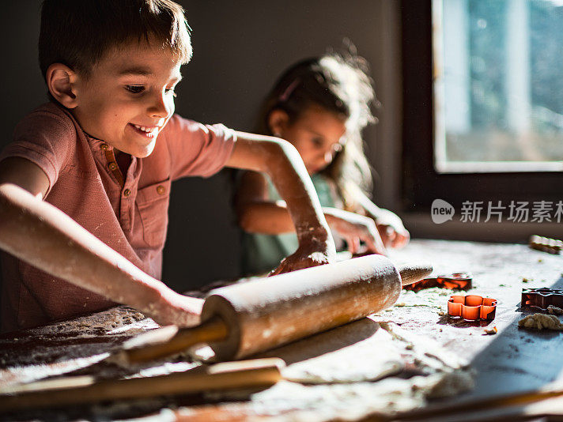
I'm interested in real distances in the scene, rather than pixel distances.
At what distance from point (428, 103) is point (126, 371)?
5.60 ft

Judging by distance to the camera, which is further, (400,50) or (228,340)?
(400,50)

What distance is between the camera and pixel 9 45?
142 cm

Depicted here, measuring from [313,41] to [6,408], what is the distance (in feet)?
6.13

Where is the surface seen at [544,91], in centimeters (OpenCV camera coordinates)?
(94, -43, 182)

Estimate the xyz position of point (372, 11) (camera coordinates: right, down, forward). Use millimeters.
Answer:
(362, -797, 2051)

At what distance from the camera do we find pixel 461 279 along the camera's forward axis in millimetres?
985

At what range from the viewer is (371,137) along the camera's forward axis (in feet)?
7.04

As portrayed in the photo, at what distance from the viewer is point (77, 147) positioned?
3.01ft

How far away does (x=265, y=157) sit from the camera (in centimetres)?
113

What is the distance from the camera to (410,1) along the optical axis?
6.54ft

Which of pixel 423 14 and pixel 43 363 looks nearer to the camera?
pixel 43 363

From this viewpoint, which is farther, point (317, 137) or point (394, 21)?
point (394, 21)

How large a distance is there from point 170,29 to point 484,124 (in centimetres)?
148

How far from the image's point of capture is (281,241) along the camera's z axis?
175 centimetres

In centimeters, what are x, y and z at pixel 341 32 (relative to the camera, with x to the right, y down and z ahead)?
(25, -72, 209)

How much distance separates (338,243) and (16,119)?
1111 mm

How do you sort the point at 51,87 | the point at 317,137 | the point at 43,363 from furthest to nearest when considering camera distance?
the point at 317,137 > the point at 51,87 > the point at 43,363

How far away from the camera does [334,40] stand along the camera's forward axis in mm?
2096

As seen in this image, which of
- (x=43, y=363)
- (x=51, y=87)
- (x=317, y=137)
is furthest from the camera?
(x=317, y=137)

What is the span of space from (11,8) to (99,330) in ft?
3.55

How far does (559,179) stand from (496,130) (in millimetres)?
323

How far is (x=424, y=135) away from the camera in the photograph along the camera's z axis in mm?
2018
